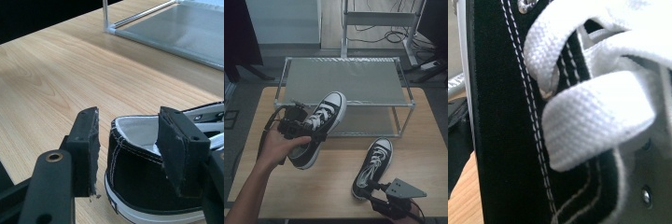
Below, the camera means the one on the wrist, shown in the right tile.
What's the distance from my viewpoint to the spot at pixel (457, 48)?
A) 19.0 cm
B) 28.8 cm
B
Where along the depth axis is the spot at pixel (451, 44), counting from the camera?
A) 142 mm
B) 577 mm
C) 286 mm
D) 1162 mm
C
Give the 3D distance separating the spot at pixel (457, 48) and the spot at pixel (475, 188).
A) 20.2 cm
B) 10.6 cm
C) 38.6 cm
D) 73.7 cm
A
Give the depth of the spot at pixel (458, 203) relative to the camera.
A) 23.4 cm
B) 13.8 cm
A
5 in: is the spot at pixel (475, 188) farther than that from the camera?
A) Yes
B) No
A
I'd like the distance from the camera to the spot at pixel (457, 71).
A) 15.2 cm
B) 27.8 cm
B
